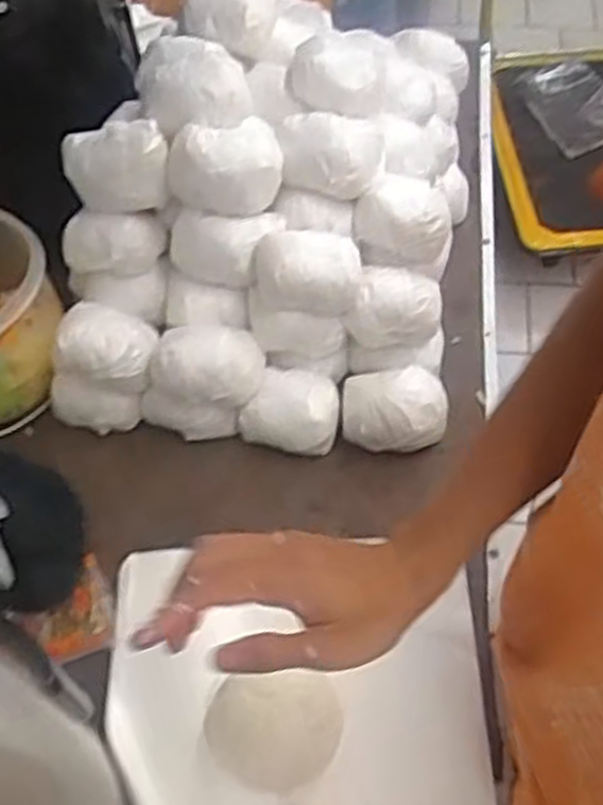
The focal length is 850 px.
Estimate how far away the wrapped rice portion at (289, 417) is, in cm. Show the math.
Edges: (239, 413), (340, 412)
True span ≈ 9.0 cm
Span in pixels = √((340 - 239)² + (413 - 412)²) = 101 px
Distance from the camera = focal length · true span / span in pixels = 850 · 9.0 / 101 = 75.7 cm
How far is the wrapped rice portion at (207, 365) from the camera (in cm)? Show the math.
Edges: (149, 365), (265, 365)
True span ≈ 9.9 cm
Span in pixels = 265 - 149 = 116 px
Distance from the camera = focal length · true span / span in pixels = 850 · 9.9 / 116 = 72.5 cm
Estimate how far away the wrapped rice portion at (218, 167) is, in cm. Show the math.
Edges: (166, 167), (282, 167)
True span ≈ 10.1 cm
Span in pixels = 282 - 166 = 116 px
Distance from the camera = focal length · true span / span in pixels = 850 · 10.1 / 116 = 74.0 cm
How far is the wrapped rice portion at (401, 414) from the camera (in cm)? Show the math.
Edges: (341, 410), (448, 409)
True span ≈ 9.6 cm
Span in pixels = √((448 - 341)² + (410 - 409)²) = 107 px
Distance from the camera = focal length · true span / span in pixels = 850 · 9.6 / 107 = 76.3 cm
